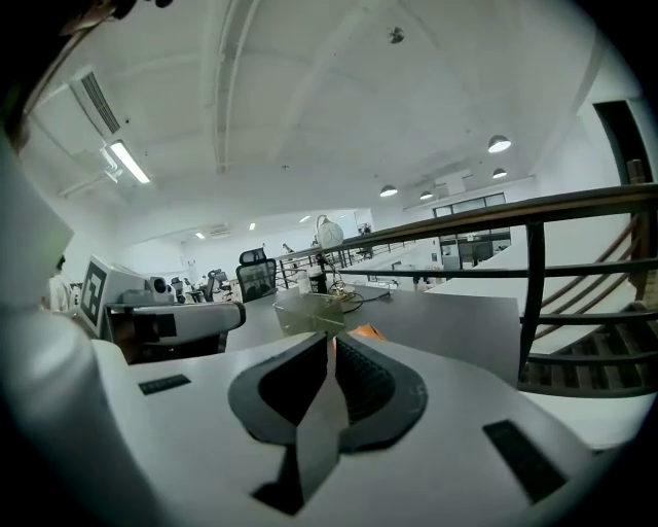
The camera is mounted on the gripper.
What's the range from the camera to the spot at pixel (338, 401)?
approximately 21 cm
Please tell me the depth of the spot at pixel (312, 173) as seen from the camera.
approximately 380 cm
Length of the straight line joining the spot at pixel (334, 160) and the spot at pixel (312, 173)?
approximately 72 cm
Distance between the spot at pixel (307, 162) and the spot at pixel (338, 401) please
approximately 443 cm
Estimate depth: the spot at pixel (293, 290).
approximately 103 cm
Has the spot at pixel (304, 284) got more than 43 cm of space between it and the camera?
yes
What's the depth to the spot at pixel (334, 160)?
approximately 378 cm
